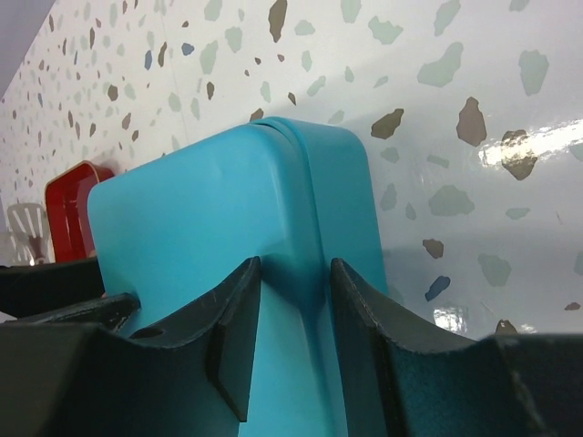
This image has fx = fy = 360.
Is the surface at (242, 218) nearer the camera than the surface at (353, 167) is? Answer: Yes
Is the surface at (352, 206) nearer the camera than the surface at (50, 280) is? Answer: Yes
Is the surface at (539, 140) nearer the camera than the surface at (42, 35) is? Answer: Yes
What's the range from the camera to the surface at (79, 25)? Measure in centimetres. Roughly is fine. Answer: 38 cm
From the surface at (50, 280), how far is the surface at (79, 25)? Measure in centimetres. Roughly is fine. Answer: 29 cm
